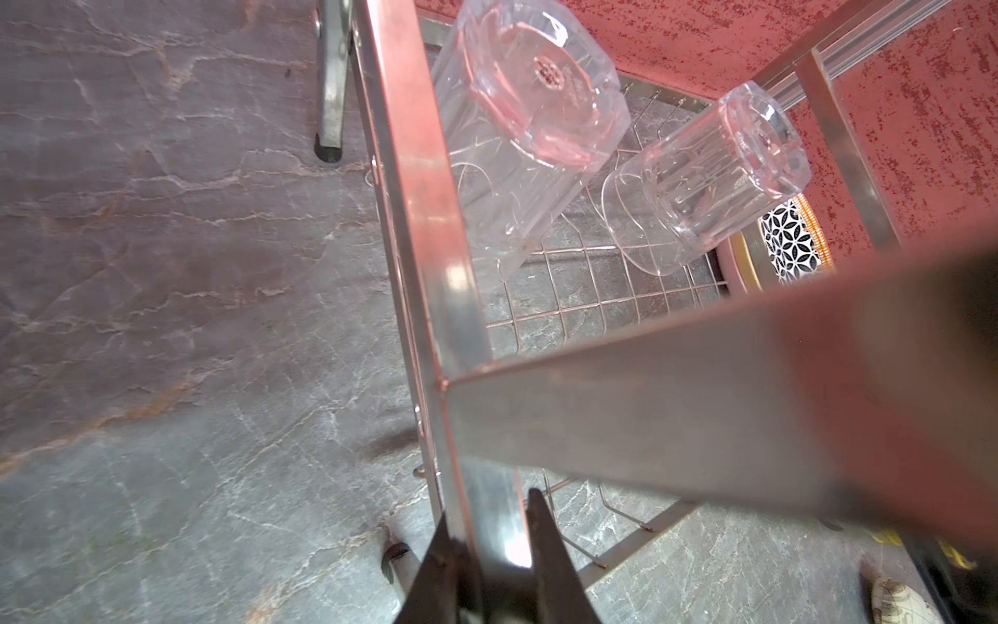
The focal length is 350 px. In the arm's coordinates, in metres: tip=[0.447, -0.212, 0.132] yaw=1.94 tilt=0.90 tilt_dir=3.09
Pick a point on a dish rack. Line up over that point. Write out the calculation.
Dish rack: at (587, 297)
Going straight down, the gripper lands at: (391, 476)
Gap right in the picture ~ 0.150 m
Gap up in the picture ~ 0.122 m
Picture right, in the arm's axes = (cos(yaw), sin(yaw)) = (cos(1.94), sin(1.94)) = (-0.361, 0.933)
Picture up, in the arm's axes = (-sin(yaw), cos(yaw)) = (-0.933, -0.361)
Move = gap right * picture right + gap up * picture up = 0.150 * (-0.361, 0.933) + 0.122 * (-0.933, -0.361) = (-0.168, 0.096) m
Goal = tip + move = (0.447, -0.212) + (-0.168, 0.096) = (0.279, -0.116) m
Distance to move = sqrt((-0.168)**2 + 0.096**2) = 0.193 m
Lined up before moving (within 0.02 m)? 0.193 >= 0.02, so no
